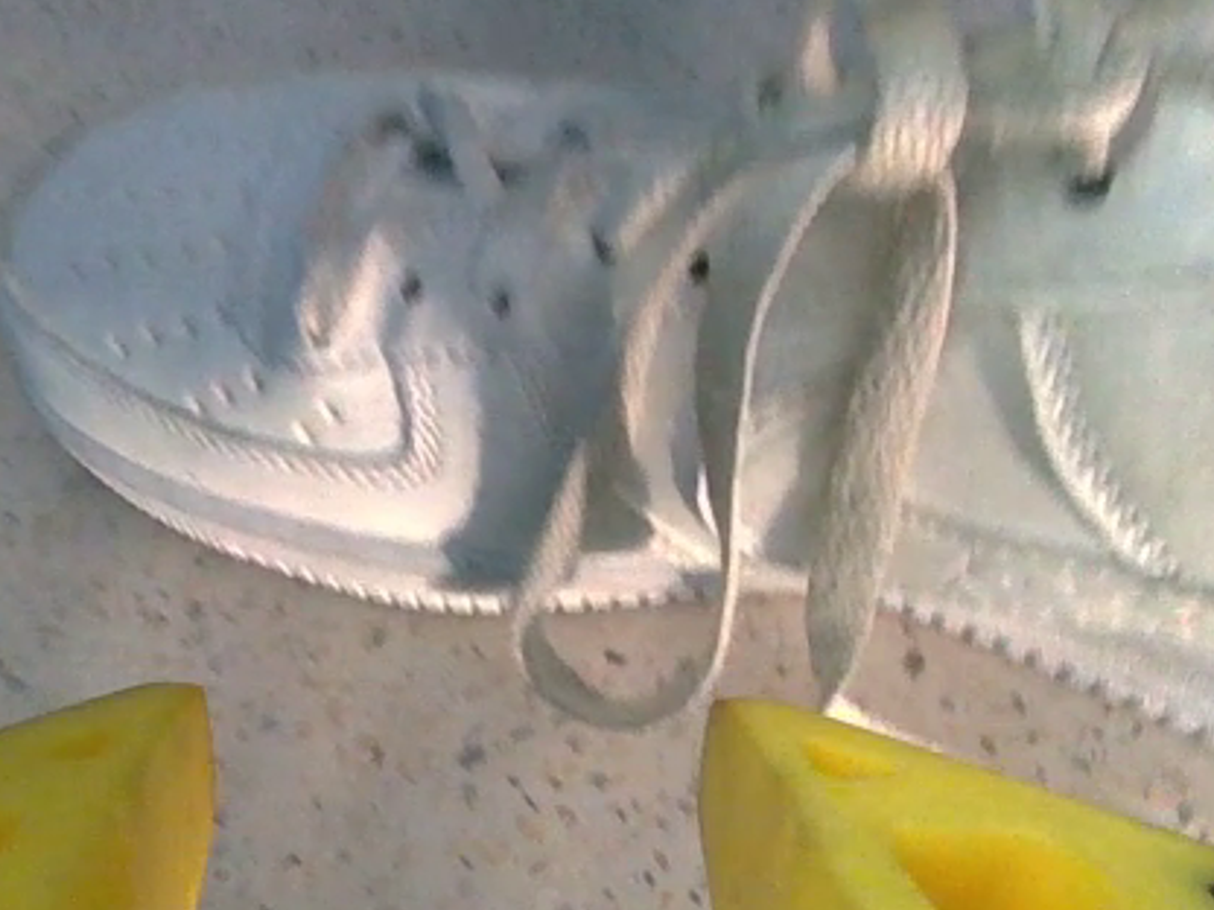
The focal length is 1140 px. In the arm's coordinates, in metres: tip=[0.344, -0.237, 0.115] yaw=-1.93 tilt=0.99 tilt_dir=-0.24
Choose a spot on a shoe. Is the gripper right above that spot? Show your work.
Shoe: at (269, 316)
Spot straight below the gripper: (575, 866)
Offset right in the image: about -0.032 m
Offset up in the image: about 0.065 m
Image right, in the arm's axes = (cos(yaw), sin(yaw)) = (cos(-1.93), sin(-1.93)) = (-0.352, -0.936)
Image up, in the arm's axes = (-sin(yaw), cos(yaw)) = (0.936, -0.352)
Move = offset right * image right + offset up * image up = -0.032 * (-0.352, -0.936) + 0.065 * (0.936, -0.352) = (0.072, 0.007) m
New position = tip + move = (0.344, -0.237) + (0.072, 0.007) = (0.416, -0.230) m
Length of the move = sqrt(0.072^2 + 0.007^2) = 0.072 m
Lined up (within 0.02 m)? 0.072 >= 0.02, so no
